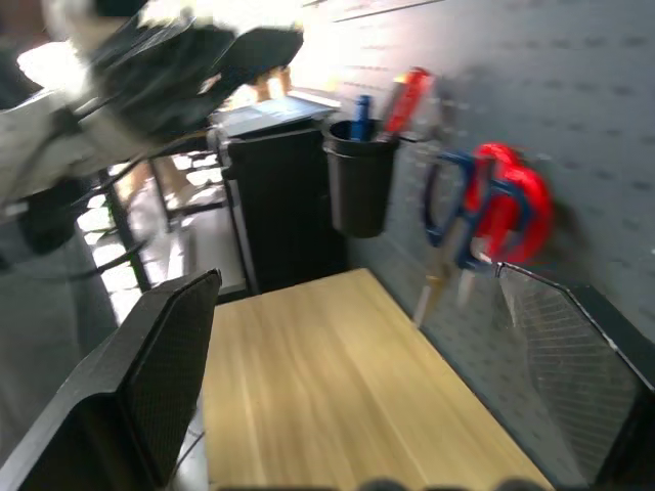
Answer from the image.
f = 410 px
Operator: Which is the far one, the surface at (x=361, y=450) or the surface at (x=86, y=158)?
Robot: The surface at (x=361, y=450).
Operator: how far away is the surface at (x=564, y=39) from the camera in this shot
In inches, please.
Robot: 9.7 inches.
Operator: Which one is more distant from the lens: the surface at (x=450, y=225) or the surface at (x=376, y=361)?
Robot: The surface at (x=376, y=361).
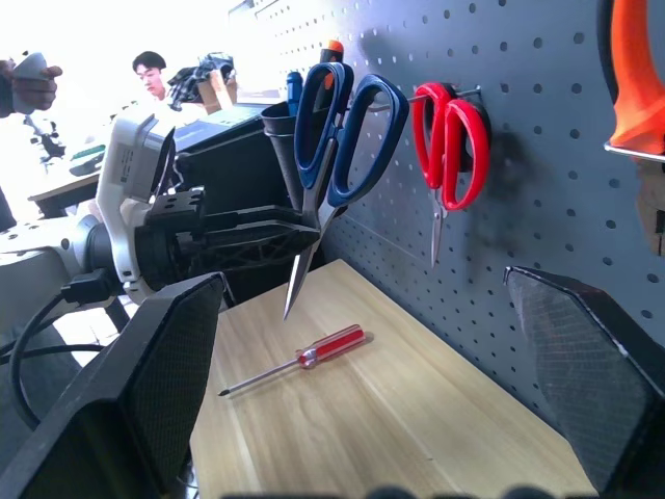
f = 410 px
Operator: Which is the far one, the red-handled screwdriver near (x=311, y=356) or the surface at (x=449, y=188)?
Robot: The red-handled screwdriver near (x=311, y=356).
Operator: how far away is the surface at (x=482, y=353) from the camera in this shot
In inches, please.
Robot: 15.8 inches.
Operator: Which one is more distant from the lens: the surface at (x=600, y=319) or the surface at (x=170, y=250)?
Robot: The surface at (x=170, y=250).
